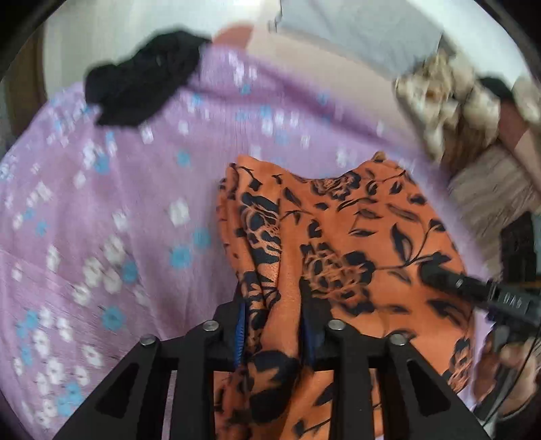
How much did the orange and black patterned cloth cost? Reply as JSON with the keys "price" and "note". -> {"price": null, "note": "The photo can't show what the cloth cost."}
Check whether the distance from the camera to the orange floral garment near <338, 243> exceeds 10cm. -> yes
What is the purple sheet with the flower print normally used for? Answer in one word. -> Bedding
If I'm looking through this camera, how far away is point <213, 159>, in cm? Leave out the unit. -> 26.9
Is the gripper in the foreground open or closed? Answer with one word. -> Open
What is the depth value of the purple sheet near <100, 203>, in cm? Leave out the unit. -> 18.0
